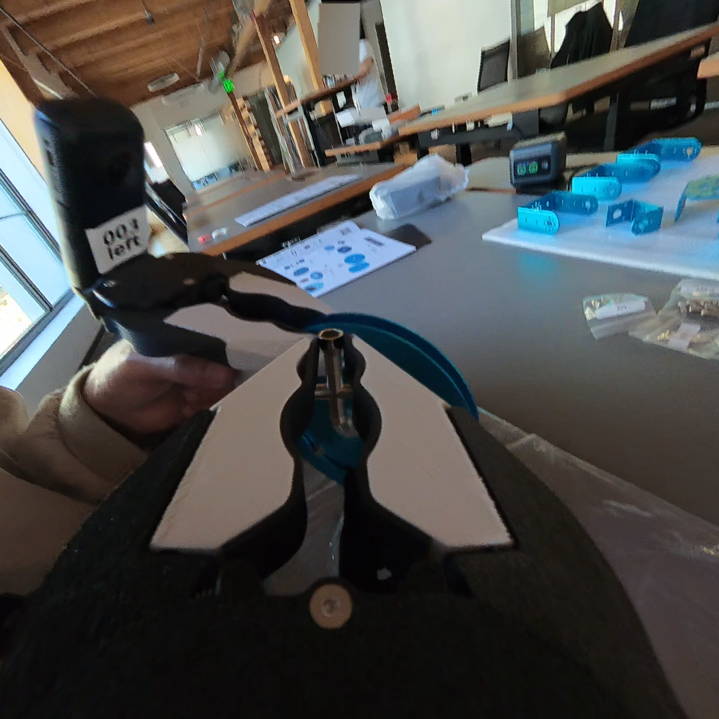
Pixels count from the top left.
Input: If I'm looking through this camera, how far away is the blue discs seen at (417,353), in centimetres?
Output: 16.3 centimetres.
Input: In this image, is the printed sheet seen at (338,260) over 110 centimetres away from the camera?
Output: No.
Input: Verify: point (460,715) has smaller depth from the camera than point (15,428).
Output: Yes.
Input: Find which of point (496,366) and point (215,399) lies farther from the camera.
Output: Point (496,366).
